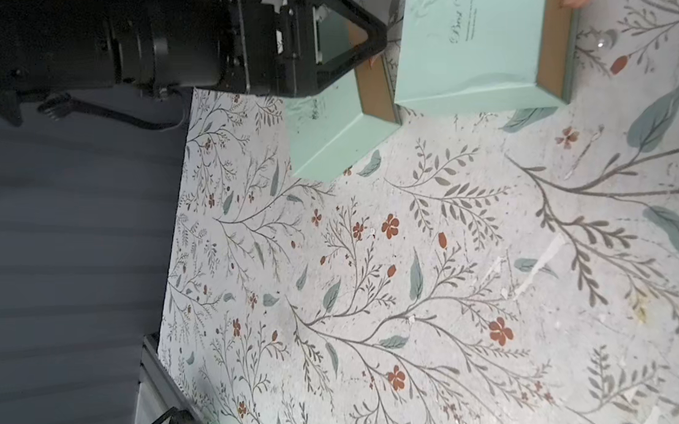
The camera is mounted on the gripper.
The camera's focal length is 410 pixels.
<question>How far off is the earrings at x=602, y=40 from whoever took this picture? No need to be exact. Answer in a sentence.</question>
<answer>The earrings at x=602, y=40 sit about 7 inches away.</answer>
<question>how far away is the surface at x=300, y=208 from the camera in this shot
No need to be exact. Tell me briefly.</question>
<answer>15 inches.</answer>
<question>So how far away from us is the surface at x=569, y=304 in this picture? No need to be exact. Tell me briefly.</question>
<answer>About 7 inches from the camera.</answer>
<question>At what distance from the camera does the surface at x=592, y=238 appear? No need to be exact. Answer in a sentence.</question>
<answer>It's about 7 inches away.</answer>
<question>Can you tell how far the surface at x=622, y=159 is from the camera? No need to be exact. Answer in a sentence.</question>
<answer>It's roughly 7 inches from the lens.</answer>
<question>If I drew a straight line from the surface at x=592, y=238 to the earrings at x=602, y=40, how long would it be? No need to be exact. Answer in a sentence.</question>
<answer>It comes to 3 inches.</answer>
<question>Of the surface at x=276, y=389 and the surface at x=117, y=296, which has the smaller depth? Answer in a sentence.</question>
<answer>The surface at x=276, y=389 is closest.</answer>
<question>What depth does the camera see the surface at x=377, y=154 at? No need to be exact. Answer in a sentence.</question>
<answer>It's about 12 inches away.</answer>
